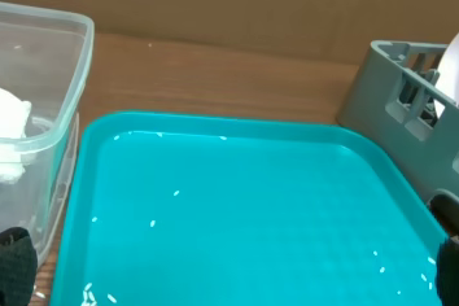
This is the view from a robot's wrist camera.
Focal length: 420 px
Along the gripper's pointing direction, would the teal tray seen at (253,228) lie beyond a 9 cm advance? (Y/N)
Y
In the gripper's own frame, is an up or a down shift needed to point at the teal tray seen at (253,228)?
down
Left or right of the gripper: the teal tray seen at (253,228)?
right
